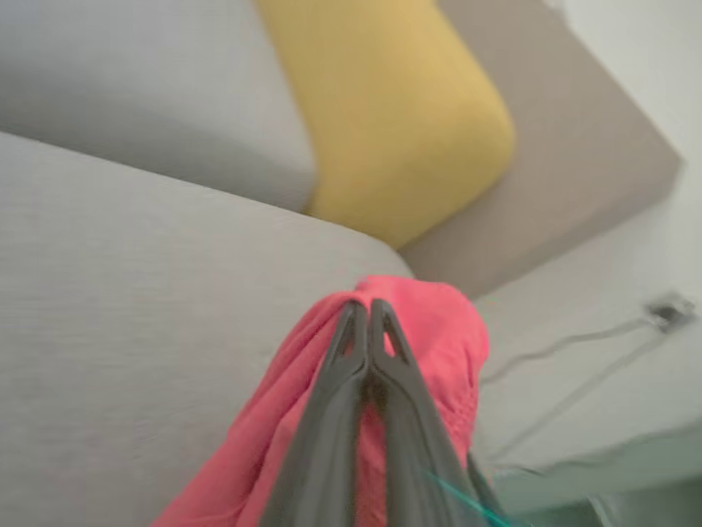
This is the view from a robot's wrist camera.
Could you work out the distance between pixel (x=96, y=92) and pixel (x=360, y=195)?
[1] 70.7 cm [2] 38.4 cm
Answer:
2
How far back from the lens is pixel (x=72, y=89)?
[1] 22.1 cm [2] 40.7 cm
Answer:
2
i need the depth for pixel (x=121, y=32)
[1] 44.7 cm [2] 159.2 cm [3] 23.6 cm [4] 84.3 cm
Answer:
1
